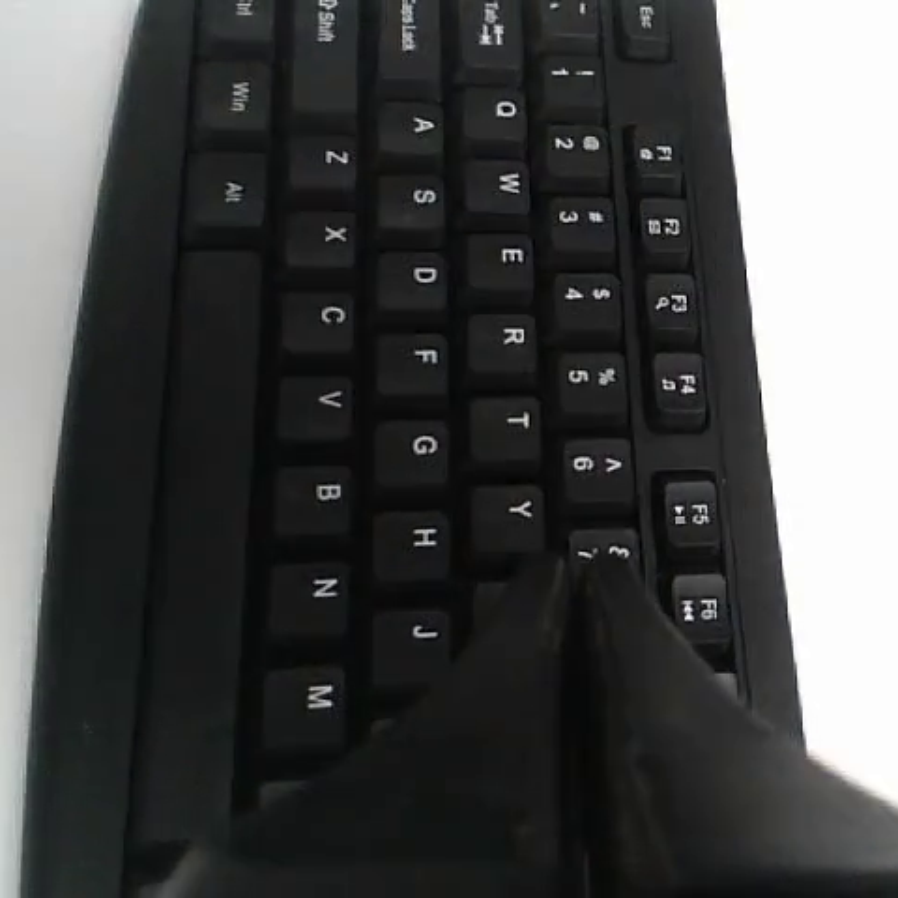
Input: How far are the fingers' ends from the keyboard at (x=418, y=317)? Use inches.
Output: approx. 3.9 in
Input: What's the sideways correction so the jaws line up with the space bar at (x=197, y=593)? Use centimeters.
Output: left: 6.9 cm
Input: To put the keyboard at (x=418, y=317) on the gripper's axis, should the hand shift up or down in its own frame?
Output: up
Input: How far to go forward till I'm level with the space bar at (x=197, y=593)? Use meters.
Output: approx. 0.050 m
